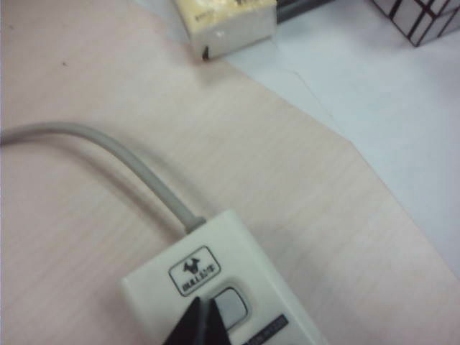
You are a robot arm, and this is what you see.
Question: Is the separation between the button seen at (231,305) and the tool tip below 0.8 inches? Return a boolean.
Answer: false

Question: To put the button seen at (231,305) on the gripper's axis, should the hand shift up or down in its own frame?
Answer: down

